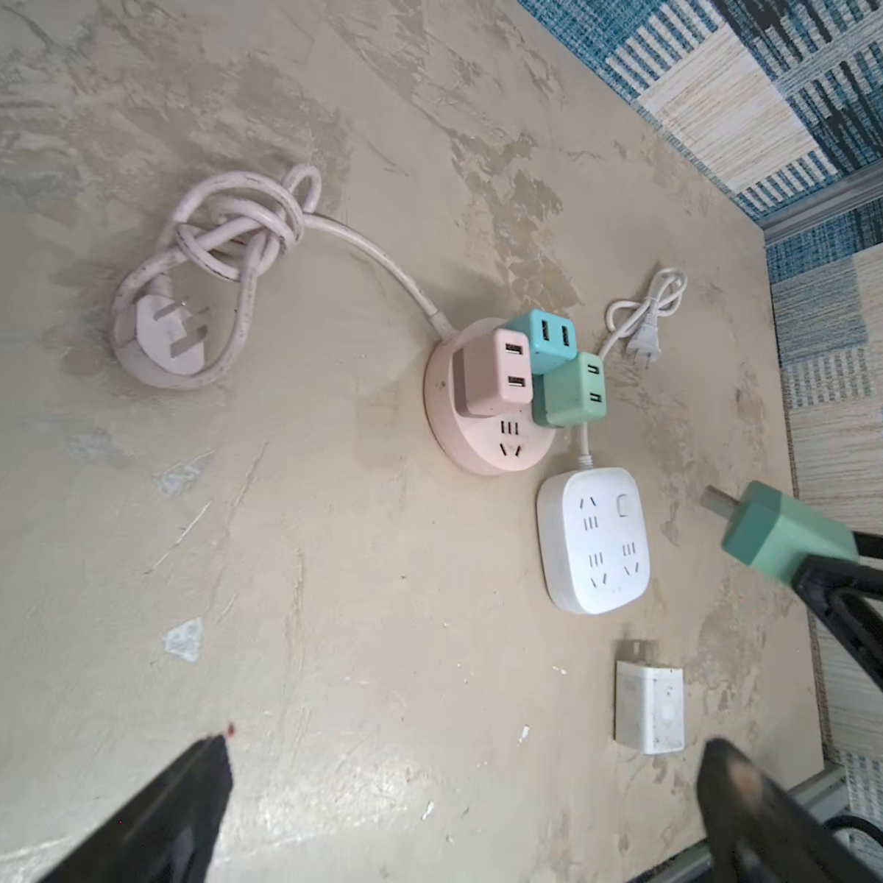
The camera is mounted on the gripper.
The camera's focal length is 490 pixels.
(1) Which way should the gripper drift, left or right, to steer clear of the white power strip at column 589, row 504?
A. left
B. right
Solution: A. left
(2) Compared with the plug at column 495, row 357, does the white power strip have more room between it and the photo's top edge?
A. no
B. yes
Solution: B. yes
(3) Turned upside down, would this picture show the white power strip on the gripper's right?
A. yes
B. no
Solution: B. no
